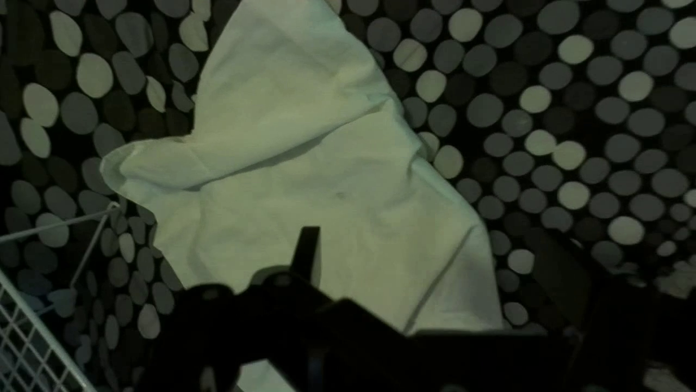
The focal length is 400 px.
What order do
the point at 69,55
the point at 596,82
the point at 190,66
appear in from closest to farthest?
1. the point at 596,82
2. the point at 190,66
3. the point at 69,55

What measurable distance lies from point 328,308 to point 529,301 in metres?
0.296

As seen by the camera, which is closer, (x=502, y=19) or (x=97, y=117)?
(x=502, y=19)

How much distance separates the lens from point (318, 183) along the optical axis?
401mm

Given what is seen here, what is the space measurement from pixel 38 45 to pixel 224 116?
0.343m

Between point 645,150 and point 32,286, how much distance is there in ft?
2.788

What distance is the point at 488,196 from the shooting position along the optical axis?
341mm

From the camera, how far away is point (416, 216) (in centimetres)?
36.6

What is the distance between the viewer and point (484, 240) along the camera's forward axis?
13.42 inches

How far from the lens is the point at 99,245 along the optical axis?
59.0 cm

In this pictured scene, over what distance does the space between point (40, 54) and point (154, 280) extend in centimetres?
34.4

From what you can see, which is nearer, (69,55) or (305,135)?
(305,135)

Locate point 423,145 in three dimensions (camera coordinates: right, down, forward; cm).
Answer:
(6.6, -4.8, 36.2)

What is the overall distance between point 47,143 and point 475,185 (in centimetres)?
58.7

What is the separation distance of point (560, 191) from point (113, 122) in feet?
1.749

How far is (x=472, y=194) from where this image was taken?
0.347 meters

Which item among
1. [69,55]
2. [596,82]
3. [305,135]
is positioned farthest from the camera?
[69,55]

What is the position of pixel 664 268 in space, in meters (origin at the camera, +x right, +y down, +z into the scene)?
(0.237, 0.054, 0.302)

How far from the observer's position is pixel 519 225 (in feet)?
1.093

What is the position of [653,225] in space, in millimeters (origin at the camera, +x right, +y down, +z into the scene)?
(228, 21, 301)

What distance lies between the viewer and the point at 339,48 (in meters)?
0.349

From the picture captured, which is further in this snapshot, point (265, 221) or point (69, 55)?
point (69, 55)

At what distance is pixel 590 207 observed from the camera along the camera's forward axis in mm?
315
